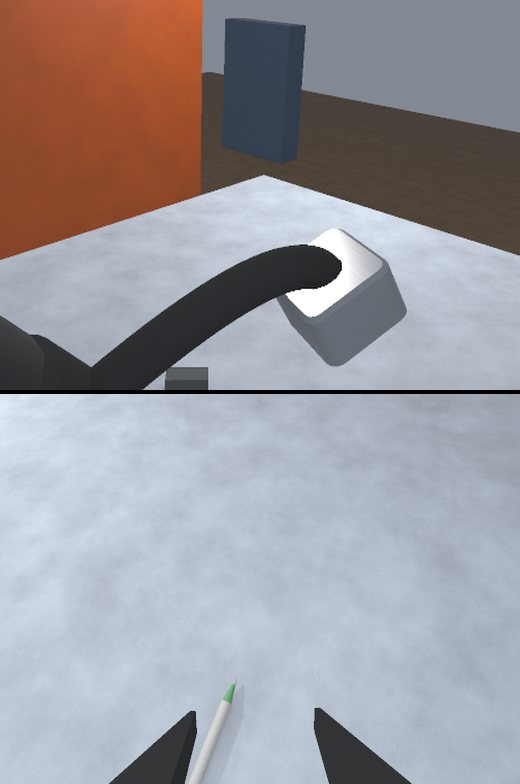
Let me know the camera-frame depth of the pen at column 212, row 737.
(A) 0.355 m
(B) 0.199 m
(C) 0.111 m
B
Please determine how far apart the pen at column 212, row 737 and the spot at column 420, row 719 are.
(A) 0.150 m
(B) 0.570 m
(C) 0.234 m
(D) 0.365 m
A
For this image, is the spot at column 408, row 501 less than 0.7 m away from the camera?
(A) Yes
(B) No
A
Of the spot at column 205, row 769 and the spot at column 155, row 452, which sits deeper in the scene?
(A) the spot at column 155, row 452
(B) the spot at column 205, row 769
A
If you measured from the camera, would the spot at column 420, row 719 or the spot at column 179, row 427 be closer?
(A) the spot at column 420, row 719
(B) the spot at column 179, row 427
A
